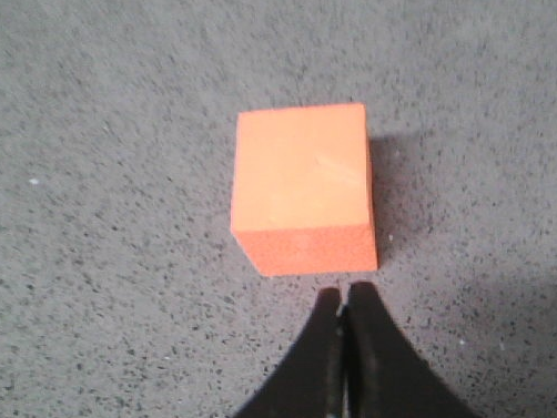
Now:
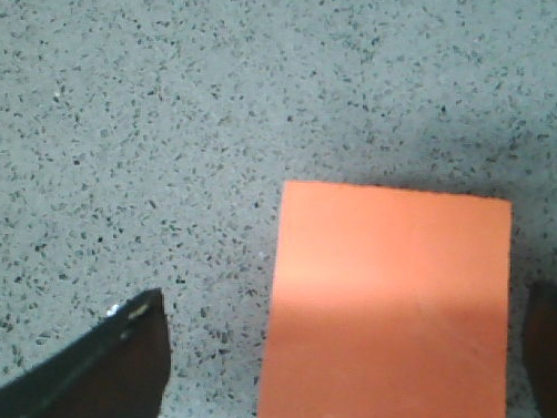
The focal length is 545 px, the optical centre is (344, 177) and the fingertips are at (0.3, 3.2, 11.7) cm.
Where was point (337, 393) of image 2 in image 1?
[275, 206]
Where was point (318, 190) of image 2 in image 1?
[258, 114]
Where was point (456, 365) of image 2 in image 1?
[339, 182]
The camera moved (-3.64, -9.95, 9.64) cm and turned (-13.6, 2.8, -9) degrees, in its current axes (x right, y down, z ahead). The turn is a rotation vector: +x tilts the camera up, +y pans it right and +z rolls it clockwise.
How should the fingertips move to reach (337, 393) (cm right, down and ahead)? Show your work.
In image 1: (275, 206)
Lens distortion: small
Without the rotation = (275, 206) rotated by (13.6, -2.8, 9) degrees = (253, 62)
Disparity in y = 62 - 393 = -331 px
Pixels from centre = 62 - 177 = -115 px
Depth = (focal length * move down - pixels from centre * move ahead) / disparity = (545 * (-9.95) - (-115) * 9.64) / (-331) = (-5422.75 - (-1108.6)) / (-331) = -4314.15 / (-331) = 13.0 cm
Right of the camera = (x - centre x) * depth / focal length = (337 - 344) * 13.0 / 545 = -0.2 cm
Down from the camera = (y - centre y) * depth / focal length = (393 - 177) * 13.0 / 545 = 5.2 cm
From the fingertips = (right, down, depth) - fingertips = (-0.2, 5.2, 13.0) - (0.3, 3.2, 11.7) = (-0.5, 2.0, 1.3) cm
Is that point where the fingertips would close? no
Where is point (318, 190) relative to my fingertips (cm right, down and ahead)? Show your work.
In image 1: (258, 114)
Lens distortion: small
Without the rotation = (258, 114) rotated by (13.6, -2.8, 9) degrees = (247, -40)
Disparity in y = -40 - 190 = -230 px
Pixels from centre = -40 - 177 = -217 px
Depth = (focal length * move down - pixels from centre * move ahead) / disparity = (545 * (-9.95) - (-217) * 9.64) / (-230) = (-5422.75 - (-2091.88)) / (-230) = -3330.87 / (-230) = 14.5 cm
Right of the camera = (x - centre x) * depth / focal length = (318 - 344) * 14.5 / 545 = -0.7 cm
Down from the camera = (y - centre y) * depth / focal length = (190 - 177) * 14.5 / 545 = 0.3 cm
From the fingertips = (right, down, depth) - fingertips = (-0.7, 0.3, 14.5) - (0.3, 3.2, 11.7) = (-1.0, -2.9, 2.8) cm
Is that point where the fingertips would close? no
